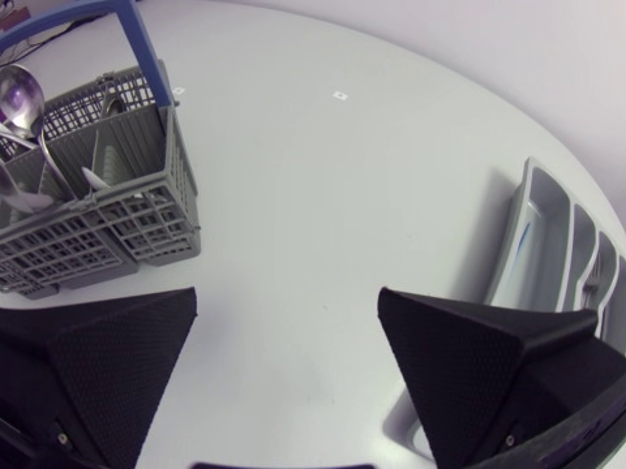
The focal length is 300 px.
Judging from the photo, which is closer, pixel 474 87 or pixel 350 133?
pixel 350 133

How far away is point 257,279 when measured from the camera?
252 mm

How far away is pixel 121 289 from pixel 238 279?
0.366 feet

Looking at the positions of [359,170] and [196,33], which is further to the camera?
[196,33]

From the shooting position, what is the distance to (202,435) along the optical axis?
0.18 m

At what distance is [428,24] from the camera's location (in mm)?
449

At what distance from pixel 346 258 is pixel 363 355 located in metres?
0.09

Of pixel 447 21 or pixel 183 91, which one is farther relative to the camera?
pixel 447 21

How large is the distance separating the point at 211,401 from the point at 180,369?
0.121 feet

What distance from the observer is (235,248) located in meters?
0.26

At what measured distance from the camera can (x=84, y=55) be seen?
42.0 cm

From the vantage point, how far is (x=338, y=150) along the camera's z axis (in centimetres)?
33.4

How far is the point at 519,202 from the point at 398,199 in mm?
145

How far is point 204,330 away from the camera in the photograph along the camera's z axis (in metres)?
0.23

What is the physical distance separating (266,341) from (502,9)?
0.65 m

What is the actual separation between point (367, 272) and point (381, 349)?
71mm

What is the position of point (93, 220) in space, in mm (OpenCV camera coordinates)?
(-144, -7, 156)

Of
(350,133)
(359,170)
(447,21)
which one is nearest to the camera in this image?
(359,170)

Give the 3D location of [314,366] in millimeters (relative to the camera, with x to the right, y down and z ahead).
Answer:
(3, 107, 223)

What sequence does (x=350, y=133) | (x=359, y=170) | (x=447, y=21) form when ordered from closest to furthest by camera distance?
(x=359, y=170)
(x=350, y=133)
(x=447, y=21)

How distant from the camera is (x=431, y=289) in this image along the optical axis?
266mm

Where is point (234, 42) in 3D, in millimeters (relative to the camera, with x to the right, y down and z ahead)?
(-139, -351, 444)

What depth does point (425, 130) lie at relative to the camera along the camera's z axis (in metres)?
0.38
